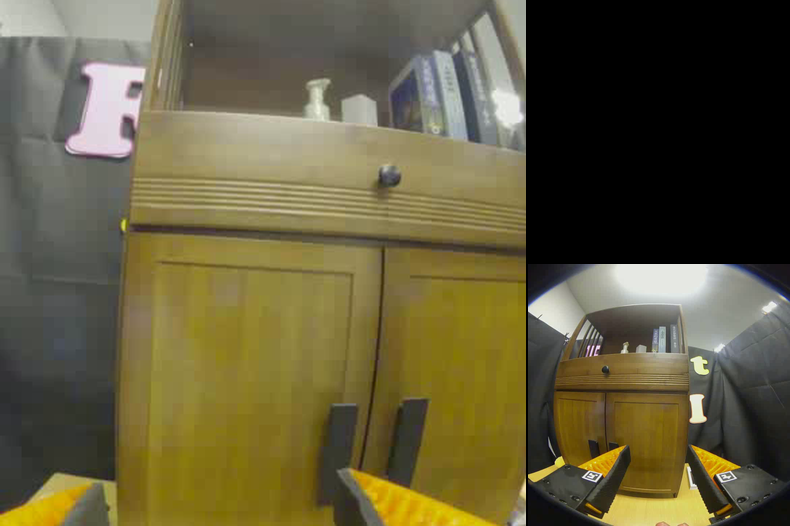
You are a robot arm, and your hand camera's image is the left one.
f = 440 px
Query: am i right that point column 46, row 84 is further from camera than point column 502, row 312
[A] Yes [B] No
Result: [A] Yes
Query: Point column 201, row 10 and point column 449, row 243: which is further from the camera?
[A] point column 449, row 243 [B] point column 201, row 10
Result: [B] point column 201, row 10
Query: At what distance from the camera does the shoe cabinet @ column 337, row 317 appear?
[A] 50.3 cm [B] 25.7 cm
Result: [A] 50.3 cm
